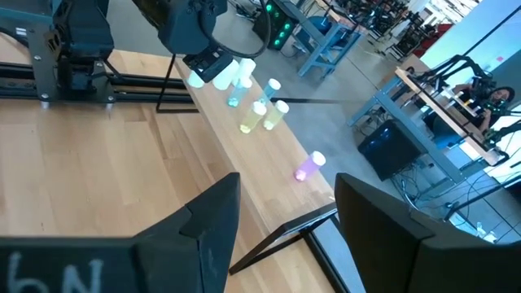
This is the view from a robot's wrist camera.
[request] Can you tell me the distance from the gripper's fingers to the small bottle at column 257, row 111?
A: 20.5 cm
B: 11.9 cm
C: 35.3 cm
[reply] C
